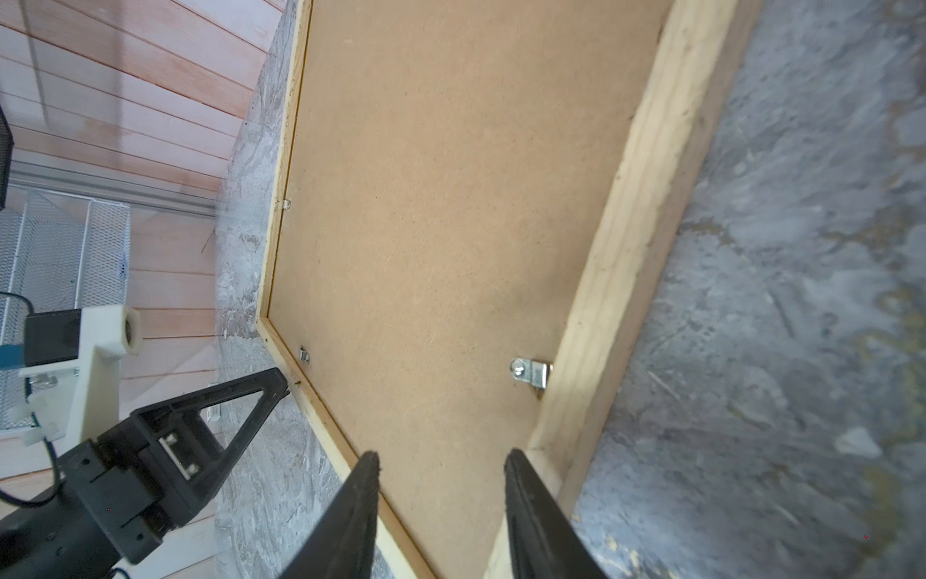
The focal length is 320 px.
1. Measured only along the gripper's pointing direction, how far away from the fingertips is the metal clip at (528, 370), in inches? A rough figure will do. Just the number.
1
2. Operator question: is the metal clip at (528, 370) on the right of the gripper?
Yes.
